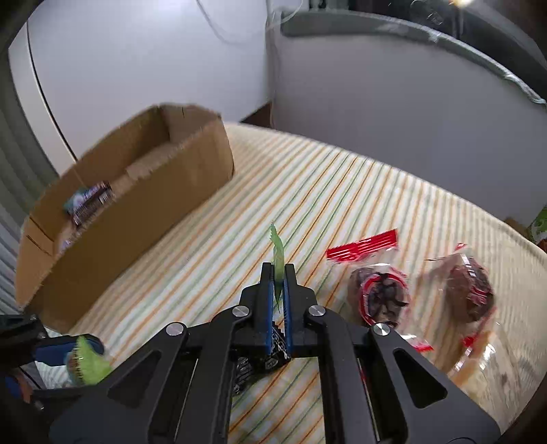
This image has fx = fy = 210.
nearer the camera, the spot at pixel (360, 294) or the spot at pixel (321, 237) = the spot at pixel (360, 294)
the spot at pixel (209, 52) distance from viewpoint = 0.360m
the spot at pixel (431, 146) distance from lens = 0.467m
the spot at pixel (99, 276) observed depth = 0.119m
